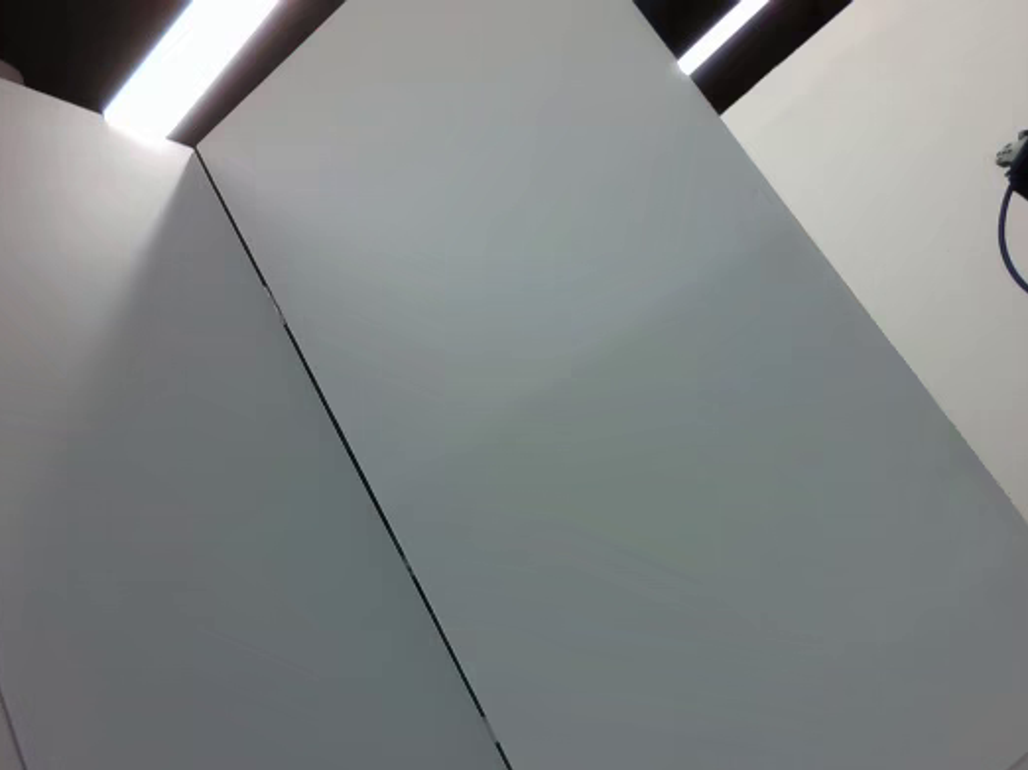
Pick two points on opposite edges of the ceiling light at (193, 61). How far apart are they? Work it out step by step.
Physical size ≈ 17.9 cm
Opposite edges: (162, 36), (215, 79)
Size in the image = √((215 − 162)² + (79 − 36)²) = 68 px
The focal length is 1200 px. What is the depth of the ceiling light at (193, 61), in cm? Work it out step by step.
Distance = focal length × physical size ÷ size in the image = 1200 × 17.9 ÷ 68 = 315.9 cm
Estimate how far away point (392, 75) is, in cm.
106.5
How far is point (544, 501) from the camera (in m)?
0.919
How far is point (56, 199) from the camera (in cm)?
94.6
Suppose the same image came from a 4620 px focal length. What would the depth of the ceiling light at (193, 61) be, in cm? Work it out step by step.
Distance = focal length × physical size ÷ size in the image = 4620 × 17.9 ÷ 68 = 1216.1 cm
